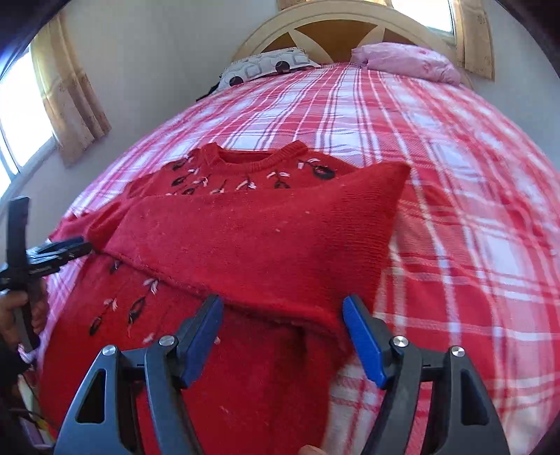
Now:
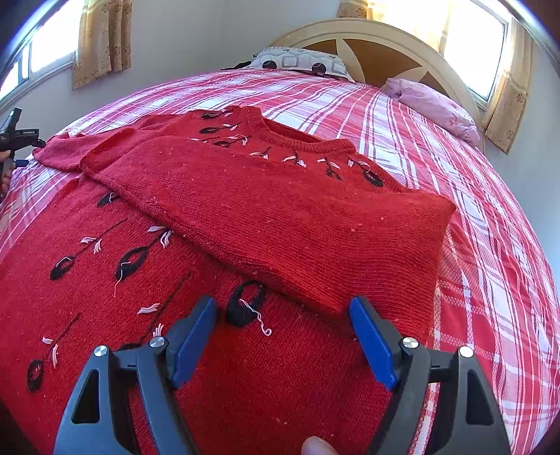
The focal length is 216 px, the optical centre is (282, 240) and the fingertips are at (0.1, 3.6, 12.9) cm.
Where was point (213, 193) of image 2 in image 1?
[177, 240]
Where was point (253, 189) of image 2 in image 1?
[204, 226]
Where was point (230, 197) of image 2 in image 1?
[188, 239]
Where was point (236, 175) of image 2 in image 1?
[193, 218]
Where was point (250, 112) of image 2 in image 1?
[207, 151]
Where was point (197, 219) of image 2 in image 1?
[168, 266]
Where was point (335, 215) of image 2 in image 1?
[265, 224]
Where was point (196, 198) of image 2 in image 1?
[167, 248]
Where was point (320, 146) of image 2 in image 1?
[271, 160]
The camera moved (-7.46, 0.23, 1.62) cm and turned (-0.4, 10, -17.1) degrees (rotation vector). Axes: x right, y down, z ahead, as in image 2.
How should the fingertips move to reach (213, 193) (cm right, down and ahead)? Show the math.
In image 1: (177, 240)
Lens distortion: too large to triangulate
Estimated depth ≈ 15.2 cm
Right of the camera ≈ -5.2 cm
Down from the camera ≈ -3.5 cm
Offset = (right, down, depth) − fingertips = (-5.2, -3.5, 15.2) − (0.1, 3.6, 12.9) = (-5.3, -7.1, 2.3) cm
Would the fingertips close on that exact spot? no
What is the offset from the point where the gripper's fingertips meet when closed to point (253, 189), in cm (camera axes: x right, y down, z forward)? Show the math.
In image 1: (204, 226)
Lens distortion: small
With the camera's turn undone = (204, 226) rotated by (0.4, -10, 17.1) degrees = (167, 193)
Disparity in x = 167 − 253 = -86 px
Pixels from centre = 167 − 282 = -115 px
Depth = (focal length × move right − pixels from centre × move ahead) / disparity = (216 × (-7.46) − (-115) × 1.62) / (-86) = (-1611.36 − (-186.3)) / (-86) = -1425.06 / (-86) = 16.6 cm
Right of the camera = (x − centre x) × depth / focal length = (253 − 282) × 16.6 / 216 = -2.2 cm
Down from the camera = (y − centre y) × depth / focal length = (189 − 240) × 16.6 / 216 = -3.9 cm
Offset = (right, down, depth) − fingertips = (-2.2, -3.9, 16.6) − (0.1, 3.6, 12.9) = (-2.3, -7.5, 3.7) cm
Would the fingertips close on that exact spot? no
